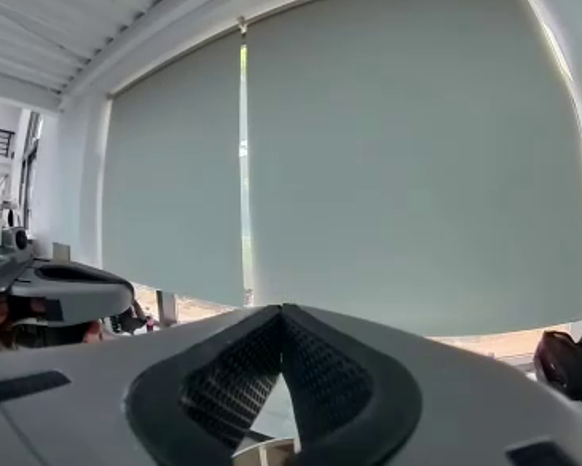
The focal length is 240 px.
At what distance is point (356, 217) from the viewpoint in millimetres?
1107

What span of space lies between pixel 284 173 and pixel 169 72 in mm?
1396

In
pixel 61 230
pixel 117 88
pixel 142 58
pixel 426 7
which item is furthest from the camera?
pixel 61 230

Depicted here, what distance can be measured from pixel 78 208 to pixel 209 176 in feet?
5.183

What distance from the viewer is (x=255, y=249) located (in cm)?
133.0

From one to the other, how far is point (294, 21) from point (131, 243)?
2.060m

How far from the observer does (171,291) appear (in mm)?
1630

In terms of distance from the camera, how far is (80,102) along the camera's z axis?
1.884m

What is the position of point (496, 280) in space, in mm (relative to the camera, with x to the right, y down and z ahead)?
(889, 239, 886)

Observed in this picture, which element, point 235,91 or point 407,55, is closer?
point 407,55

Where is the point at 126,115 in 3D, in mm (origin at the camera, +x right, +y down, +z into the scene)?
(-1551, -1044, 1797)

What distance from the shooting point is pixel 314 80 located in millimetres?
1113

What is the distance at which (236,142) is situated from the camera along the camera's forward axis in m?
1.328

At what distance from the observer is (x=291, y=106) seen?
1179mm

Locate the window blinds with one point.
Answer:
(405, 149)

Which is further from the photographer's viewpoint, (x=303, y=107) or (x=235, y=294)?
(x=235, y=294)

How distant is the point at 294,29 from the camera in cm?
112.0

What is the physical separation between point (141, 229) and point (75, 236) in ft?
3.073
